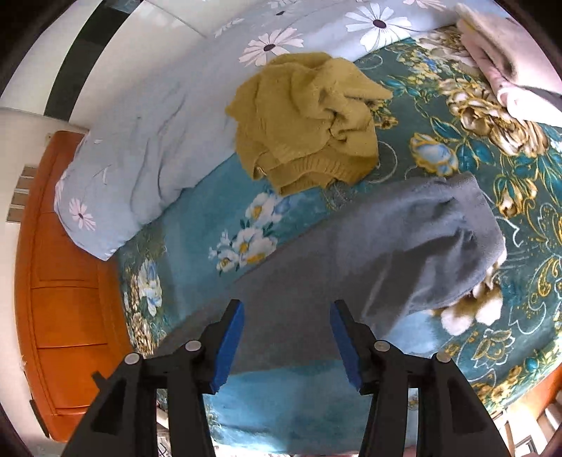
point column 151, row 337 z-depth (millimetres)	619
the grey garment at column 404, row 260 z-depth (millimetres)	237
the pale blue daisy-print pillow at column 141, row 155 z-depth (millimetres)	503
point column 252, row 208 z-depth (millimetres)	429
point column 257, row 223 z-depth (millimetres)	420
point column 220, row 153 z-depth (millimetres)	482
